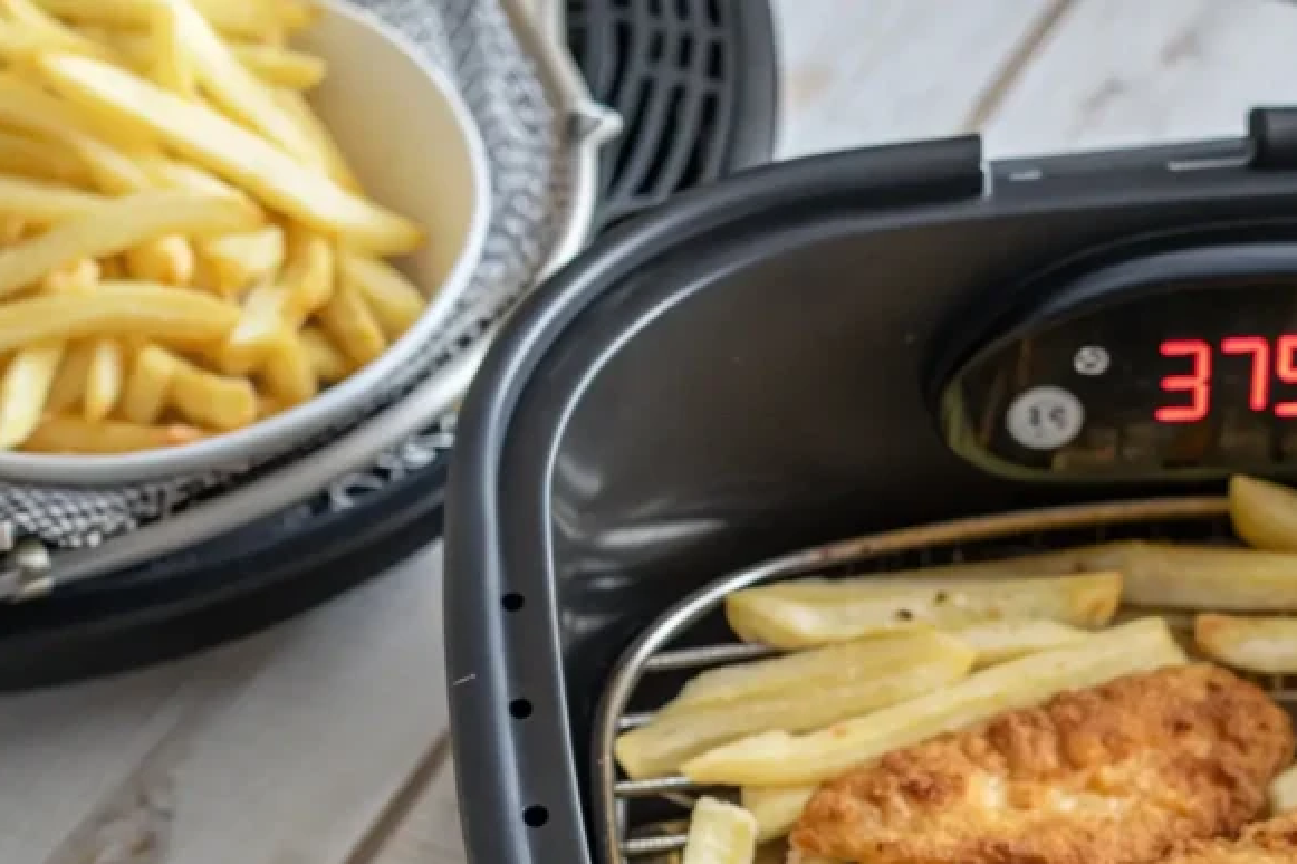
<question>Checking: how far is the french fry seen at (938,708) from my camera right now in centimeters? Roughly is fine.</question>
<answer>roughly 57 cm</answer>
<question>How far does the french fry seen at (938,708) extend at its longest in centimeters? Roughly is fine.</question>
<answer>roughly 8 cm</answer>
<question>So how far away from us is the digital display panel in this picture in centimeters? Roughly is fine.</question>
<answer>roughly 58 cm</answer>
